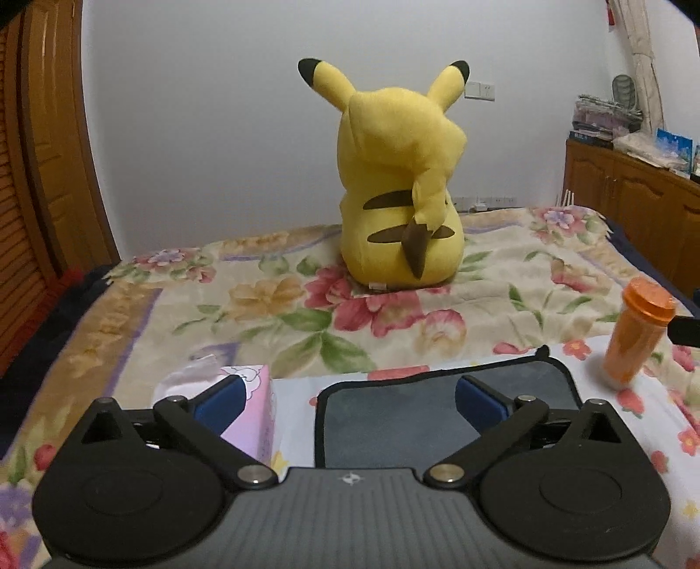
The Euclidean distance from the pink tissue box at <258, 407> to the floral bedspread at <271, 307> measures 0.30 m.
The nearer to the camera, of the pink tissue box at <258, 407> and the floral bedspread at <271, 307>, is the pink tissue box.
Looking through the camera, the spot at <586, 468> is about 0.05 m away.
